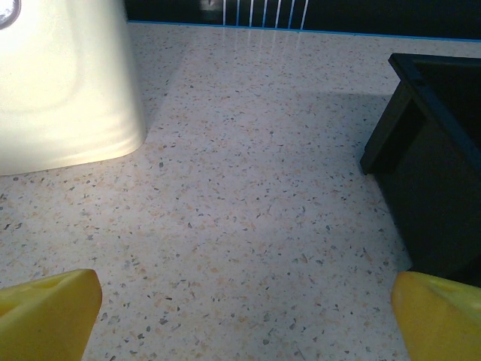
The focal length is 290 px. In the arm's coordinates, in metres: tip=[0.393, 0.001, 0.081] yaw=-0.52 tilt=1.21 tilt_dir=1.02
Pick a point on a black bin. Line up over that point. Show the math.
Black bin: at (440, 165)
Where the gripper would land: (232, 342)
Gap right in the picture: about 0.103 m
Gap up in the picture: about 0.073 m
Picture right, in the arm's axes = (cos(yaw), sin(yaw)) = (cos(-0.52), sin(-0.52)) = (0.868, -0.497)
Picture up, in the arm's axes = (-sin(yaw), cos(yaw)) = (0.497, 0.868)
Move = gap right * picture right + gap up * picture up = 0.103 * (0.868, -0.497) + 0.073 * (0.497, 0.868) = (0.126, 0.012) m
Goal = tip + move = (0.393, 0.001) + (0.126, 0.012) = (0.519, 0.013) m
Length of the move = sqrt(0.126^2 + 0.012^2) = 0.127 m
Lined up before the move (within 0.02 m)? 0.127 >= 0.02, so no
